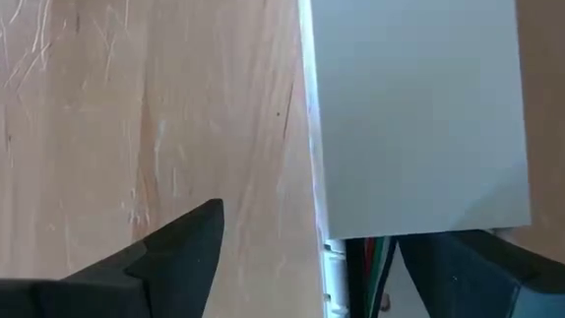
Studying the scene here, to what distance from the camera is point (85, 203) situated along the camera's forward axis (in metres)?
0.135

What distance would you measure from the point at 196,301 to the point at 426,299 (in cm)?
6.3

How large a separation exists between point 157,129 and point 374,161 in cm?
9.4

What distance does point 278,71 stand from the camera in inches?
5.19

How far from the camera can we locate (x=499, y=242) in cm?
7.3

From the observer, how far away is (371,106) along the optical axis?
0.078 meters

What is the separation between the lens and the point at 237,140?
0.435ft

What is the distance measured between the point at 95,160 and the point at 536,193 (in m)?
0.184

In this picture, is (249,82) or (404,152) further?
(249,82)

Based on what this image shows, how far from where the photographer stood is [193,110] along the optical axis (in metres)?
0.133

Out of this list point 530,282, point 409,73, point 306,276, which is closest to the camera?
point 530,282

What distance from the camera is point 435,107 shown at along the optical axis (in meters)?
0.078

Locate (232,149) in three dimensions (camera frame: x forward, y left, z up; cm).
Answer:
(13.3, 2.1, 0.4)

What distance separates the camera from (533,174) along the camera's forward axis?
0.424 feet

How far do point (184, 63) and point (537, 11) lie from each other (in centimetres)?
14.6

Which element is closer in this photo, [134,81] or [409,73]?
[409,73]

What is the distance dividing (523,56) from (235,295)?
0.153 meters

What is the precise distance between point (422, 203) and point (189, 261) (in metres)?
0.058

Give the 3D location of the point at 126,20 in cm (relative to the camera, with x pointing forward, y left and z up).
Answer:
(13.4, 6.7, 5.9)

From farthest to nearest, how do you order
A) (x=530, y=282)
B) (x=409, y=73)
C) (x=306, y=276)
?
(x=306, y=276) → (x=409, y=73) → (x=530, y=282)

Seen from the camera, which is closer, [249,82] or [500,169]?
[500,169]

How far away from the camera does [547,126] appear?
0.129 m

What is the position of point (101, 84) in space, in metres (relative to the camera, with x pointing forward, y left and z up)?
(0.135, 0.078, 0.032)
